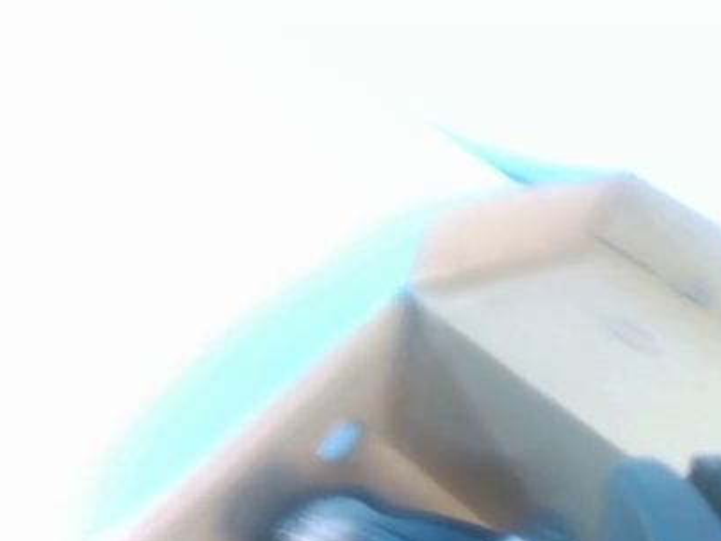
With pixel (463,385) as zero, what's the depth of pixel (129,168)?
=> I'd say 20.6 centimetres.
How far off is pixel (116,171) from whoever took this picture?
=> 67.3 centimetres or so.
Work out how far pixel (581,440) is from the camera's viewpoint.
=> It's roughly 43.5 centimetres from the lens.
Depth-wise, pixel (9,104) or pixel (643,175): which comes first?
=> Pixel (643,175), by the look of it.
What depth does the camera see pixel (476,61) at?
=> Around 65.0 centimetres.
